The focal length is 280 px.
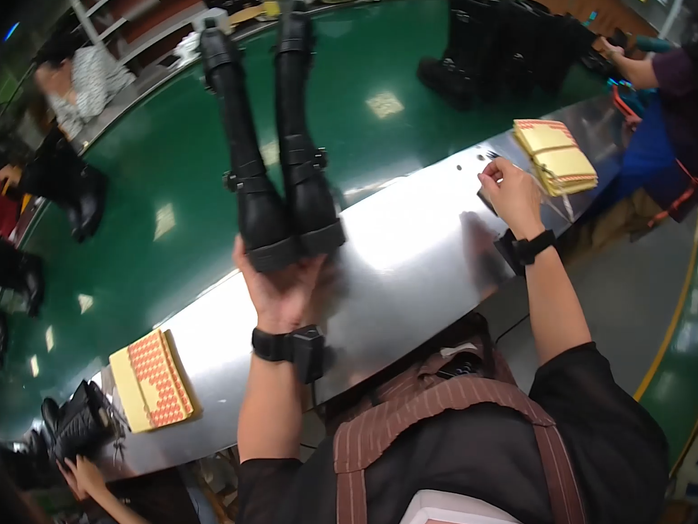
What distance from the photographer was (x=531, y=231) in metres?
0.296

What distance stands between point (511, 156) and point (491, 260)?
0.765 ft

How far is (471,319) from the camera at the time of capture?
0.555 m

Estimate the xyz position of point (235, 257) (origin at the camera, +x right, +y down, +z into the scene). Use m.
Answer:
(-0.140, -0.006, 0.318)

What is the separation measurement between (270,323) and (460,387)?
8.70 inches

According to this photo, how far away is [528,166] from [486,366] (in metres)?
0.408

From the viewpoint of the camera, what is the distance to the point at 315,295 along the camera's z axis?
1.448 ft

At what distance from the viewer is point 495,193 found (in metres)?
0.338

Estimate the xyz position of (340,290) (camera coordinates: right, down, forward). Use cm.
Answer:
(-1.4, 4.9, 47.0)

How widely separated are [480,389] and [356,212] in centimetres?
87.8

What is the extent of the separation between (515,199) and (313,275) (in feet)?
0.937

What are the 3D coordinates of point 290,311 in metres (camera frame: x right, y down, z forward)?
(-0.070, 0.059, 0.323)

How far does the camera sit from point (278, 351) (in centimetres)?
30.8

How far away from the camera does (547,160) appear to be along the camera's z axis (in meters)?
0.428

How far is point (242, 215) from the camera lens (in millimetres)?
284

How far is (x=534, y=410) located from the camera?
198 millimetres

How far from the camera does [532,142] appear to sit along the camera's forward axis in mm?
454
